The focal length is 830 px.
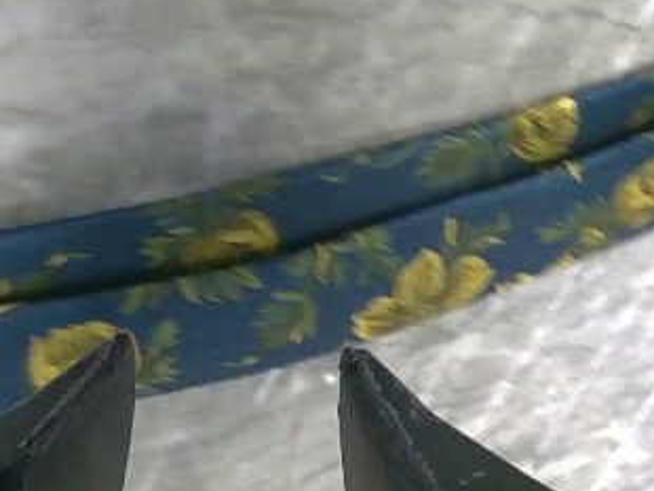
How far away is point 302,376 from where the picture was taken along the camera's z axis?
232 mm

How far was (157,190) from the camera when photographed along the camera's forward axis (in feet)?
0.627

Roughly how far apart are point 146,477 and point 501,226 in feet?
0.387

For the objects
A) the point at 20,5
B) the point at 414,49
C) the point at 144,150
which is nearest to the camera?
the point at 20,5

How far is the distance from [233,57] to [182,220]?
0.127 feet

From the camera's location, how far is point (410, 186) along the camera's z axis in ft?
0.702

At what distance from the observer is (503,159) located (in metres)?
0.224

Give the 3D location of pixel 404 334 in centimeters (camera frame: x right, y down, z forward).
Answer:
(2.2, 2.6, 24.3)

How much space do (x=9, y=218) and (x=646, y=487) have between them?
0.892 feet

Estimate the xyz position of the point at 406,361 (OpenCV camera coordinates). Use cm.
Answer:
(2.3, 3.5, 24.8)

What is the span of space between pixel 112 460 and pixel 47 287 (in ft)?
0.210

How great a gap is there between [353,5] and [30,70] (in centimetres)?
7.6

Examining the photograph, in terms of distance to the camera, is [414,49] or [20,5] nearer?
[20,5]

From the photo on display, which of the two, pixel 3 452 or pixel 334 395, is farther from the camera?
pixel 334 395

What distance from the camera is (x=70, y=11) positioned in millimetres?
168

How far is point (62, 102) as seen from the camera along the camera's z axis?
174 mm

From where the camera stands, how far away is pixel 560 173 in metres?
0.230

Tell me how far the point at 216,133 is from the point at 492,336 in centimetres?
11.7

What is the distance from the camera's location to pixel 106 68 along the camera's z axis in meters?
0.175

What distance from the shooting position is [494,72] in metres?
0.223

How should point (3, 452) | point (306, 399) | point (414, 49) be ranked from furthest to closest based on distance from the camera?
point (306, 399)
point (414, 49)
point (3, 452)

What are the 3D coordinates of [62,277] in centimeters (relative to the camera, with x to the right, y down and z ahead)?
(-5.9, 0.7, 17.9)
